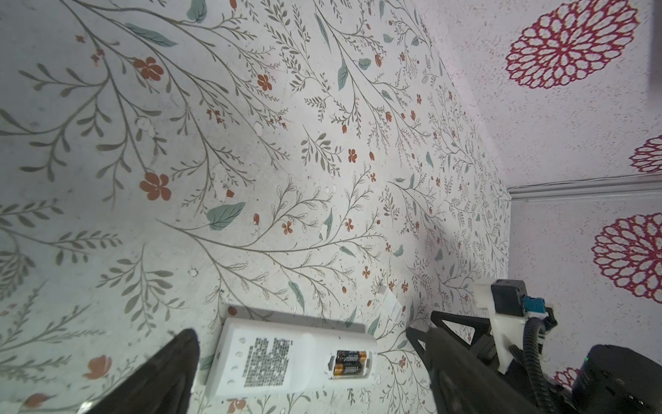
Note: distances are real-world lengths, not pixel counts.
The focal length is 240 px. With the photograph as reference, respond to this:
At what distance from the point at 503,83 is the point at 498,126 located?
0.419 ft

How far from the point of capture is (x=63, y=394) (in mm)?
121

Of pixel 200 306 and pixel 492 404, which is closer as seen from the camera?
pixel 492 404

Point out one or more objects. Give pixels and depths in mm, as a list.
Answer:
- remote control [230,364]: 169 mm
- table [252,178]: 203 mm

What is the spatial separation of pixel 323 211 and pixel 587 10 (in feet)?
1.845

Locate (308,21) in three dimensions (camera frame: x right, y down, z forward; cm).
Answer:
(-2.5, -18.9, 25.8)

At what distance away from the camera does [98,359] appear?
0.432 feet

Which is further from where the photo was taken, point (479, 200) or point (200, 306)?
point (479, 200)

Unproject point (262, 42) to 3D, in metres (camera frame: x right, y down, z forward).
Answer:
(-0.064, -0.143, 0.217)

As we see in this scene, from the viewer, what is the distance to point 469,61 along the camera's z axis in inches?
21.33

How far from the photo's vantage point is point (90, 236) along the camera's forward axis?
13.2cm

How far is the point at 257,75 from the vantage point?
21.2cm

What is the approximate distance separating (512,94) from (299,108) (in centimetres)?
58.6

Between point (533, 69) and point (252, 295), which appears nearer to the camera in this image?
point (252, 295)

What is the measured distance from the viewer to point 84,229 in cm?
13.0

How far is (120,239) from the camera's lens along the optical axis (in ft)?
0.462

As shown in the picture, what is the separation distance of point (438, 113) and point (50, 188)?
53.1 cm

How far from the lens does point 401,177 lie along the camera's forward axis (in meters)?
0.372
